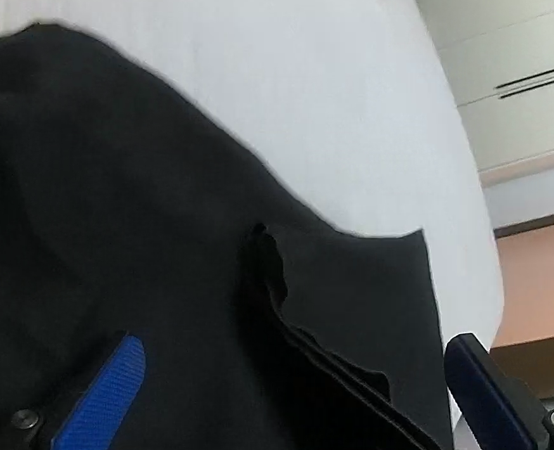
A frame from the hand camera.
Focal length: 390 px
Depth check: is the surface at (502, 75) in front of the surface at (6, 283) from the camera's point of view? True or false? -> false
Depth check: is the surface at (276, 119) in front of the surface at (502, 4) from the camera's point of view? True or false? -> true
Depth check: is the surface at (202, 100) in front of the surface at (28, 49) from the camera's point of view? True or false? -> false
